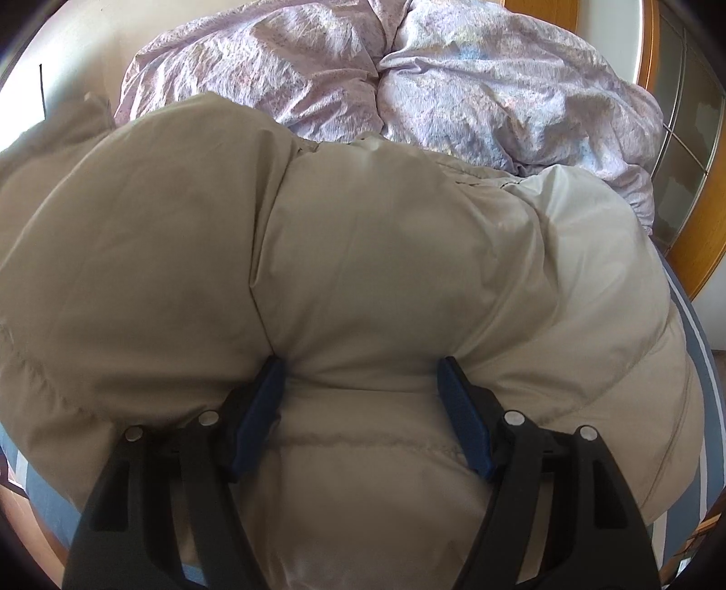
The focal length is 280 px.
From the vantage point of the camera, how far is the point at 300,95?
11.76 inches

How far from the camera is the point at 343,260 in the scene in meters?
0.098

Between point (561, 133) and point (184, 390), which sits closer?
point (184, 390)

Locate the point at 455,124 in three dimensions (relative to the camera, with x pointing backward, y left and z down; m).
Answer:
(-0.308, -0.126, -0.230)

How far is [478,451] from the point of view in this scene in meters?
0.066

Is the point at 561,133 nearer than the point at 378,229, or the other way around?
the point at 378,229

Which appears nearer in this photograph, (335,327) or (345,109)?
(335,327)

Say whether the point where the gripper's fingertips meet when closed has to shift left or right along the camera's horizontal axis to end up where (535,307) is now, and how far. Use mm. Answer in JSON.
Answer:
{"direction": "right", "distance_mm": 72}

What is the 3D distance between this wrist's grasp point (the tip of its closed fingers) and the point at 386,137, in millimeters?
330

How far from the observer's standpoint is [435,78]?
29.5 centimetres

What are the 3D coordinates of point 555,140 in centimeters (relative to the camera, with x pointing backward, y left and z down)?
(-29.6, -29.5, -23.6)

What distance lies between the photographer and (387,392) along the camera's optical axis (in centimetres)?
10.5

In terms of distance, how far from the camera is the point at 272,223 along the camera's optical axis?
9.7 cm

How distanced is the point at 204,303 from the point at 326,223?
0.171 feet

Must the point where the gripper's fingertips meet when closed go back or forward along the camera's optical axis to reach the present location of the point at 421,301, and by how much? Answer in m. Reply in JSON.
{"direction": "back", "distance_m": 0.029}

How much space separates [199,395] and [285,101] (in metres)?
0.380

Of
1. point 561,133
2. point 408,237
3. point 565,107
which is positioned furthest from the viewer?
point 561,133

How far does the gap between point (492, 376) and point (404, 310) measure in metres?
0.047

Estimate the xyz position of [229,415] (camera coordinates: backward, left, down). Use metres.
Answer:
(-0.073, 0.041, 0.037)

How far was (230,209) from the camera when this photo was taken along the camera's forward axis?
0.090 metres

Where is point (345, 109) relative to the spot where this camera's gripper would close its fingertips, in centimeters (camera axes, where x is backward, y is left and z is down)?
(-18.4, 2.3, -28.7)

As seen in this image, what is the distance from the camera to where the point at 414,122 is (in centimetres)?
32.5

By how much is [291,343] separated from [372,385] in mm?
35

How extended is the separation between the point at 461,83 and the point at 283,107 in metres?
0.252

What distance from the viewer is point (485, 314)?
4.08 inches

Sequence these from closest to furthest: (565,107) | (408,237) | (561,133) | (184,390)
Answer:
(184,390)
(408,237)
(565,107)
(561,133)

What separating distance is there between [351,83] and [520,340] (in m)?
0.387
